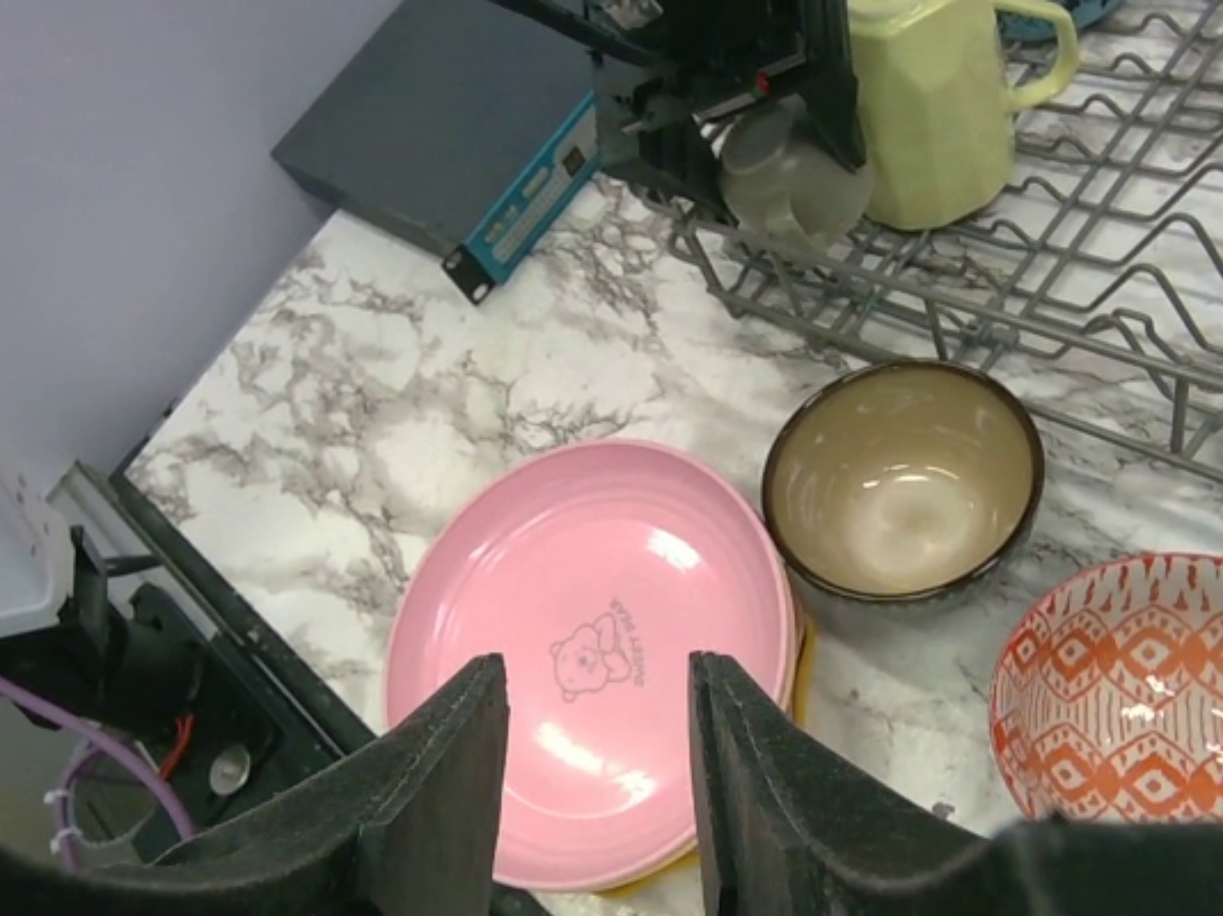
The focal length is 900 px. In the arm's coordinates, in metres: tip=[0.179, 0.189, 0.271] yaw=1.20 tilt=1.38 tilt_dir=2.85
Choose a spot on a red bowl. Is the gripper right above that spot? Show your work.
Red bowl: pixel (1176, 685)
Going straight down, the gripper lands at: (890, 886)
Offset right in the picture ≈ 0.117 m
Offset up in the picture ≈ 0.061 m
Picture right, in the arm's axes = (cos(yaw), sin(yaw)) = (cos(1.20), sin(1.20)) = (0.362, 0.932)
Picture up, in the arm's axes = (-sin(yaw), cos(yaw)) = (-0.932, 0.362)
Move = offset right * picture right + offset up * picture up = 0.117 * (0.362, 0.932) + 0.061 * (-0.932, 0.362) = (-0.014, 0.131) m
Target = tip + move = (0.179, 0.189) + (-0.014, 0.131) = (0.165, 0.320) m
Length of the move = sqrt((-0.014)^2 + 0.131^2) = 0.132 m
Lined up (within 0.02 m)? 0.132 >= 0.02, so no
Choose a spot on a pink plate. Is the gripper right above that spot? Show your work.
Pink plate: pixel (612, 559)
Going straight down, the gripper lands at: (890, 886)
Offset right in the picture ≈ -0.098 m
Offset up in the picture ≈ 0.145 m
Picture right, in the arm's axes = (cos(yaw), sin(yaw)) = (cos(1.20), sin(1.20)) = (0.362, 0.932)
Picture up, in the arm's axes = (-sin(yaw), cos(yaw)) = (-0.932, 0.362)
Move = offset right * picture right + offset up * picture up = -0.098 * (0.362, 0.932) + 0.145 * (-0.932, 0.362) = (-0.171, -0.039) m
Target = tip + move = (0.179, 0.189) + (-0.171, -0.039) = (0.008, 0.150) m
Length of the move = sqrt((-0.171)^2 + (-0.039)^2) = 0.175 m
Lined up (within 0.02 m)? 0.175 >= 0.02, so no
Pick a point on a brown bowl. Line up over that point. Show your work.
Brown bowl: pixel (901, 479)
Going straight down, the gripper lands at: (890, 886)
Offset right in the picture ≈ 0.032 m
Offset up in the picture ≈ 0.174 m
Picture right, in the arm's axes = (cos(yaw), sin(yaw)) = (cos(1.20), sin(1.20)) = (0.362, 0.932)
Picture up, in the arm's axes = (-sin(yaw), cos(yaw)) = (-0.932, 0.362)
Move = offset right * picture right + offset up * picture up = 0.032 * (0.362, 0.932) + 0.174 * (-0.932, 0.362) = (-0.151, 0.093) m
Target = tip + move = (0.179, 0.189) + (-0.151, 0.093) = (0.028, 0.282) m
Length of the move = sqrt((-0.151)^2 + 0.093^2) = 0.177 m
Lined up to begin with (within 0.02 m)? 0.177 >= 0.02, so no
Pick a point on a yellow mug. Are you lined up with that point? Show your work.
Yellow mug: pixel (937, 101)
Going straight down, the gripper lands at: (890, 886)
Offset right in the picture ≈ 0.085 m
Offset up in the picture ≈ 0.323 m
Picture right, in the arm's axes = (cos(yaw), sin(yaw)) = (cos(1.20), sin(1.20)) = (0.362, 0.932)
Picture up, in the arm's axes = (-sin(yaw), cos(yaw)) = (-0.932, 0.362)
Move = offset right * picture right + offset up * picture up = 0.085 * (0.362, 0.932) + 0.323 * (-0.932, 0.362) = (-0.270, 0.196) m
Target = tip + move = (0.179, 0.189) + (-0.270, 0.196) = (-0.091, 0.385) m
Length of the move = sqrt((-0.270)^2 + 0.196^2) = 0.334 m
Lined up (within 0.02 m)? 0.334 >= 0.02, so no
